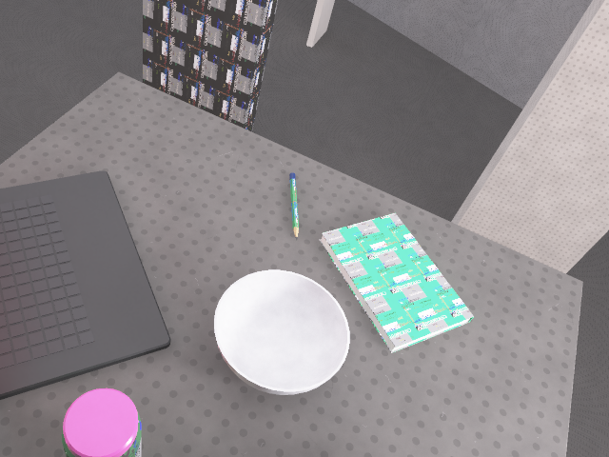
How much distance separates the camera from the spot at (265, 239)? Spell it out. Eighty-nine centimetres
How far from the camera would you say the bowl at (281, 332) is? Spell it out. Seventy-eight centimetres
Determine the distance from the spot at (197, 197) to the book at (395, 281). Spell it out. Thirty-four centimetres
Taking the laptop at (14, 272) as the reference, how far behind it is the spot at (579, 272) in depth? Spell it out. One hundred sixty-two centimetres
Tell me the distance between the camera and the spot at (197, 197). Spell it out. Ninety-one centimetres
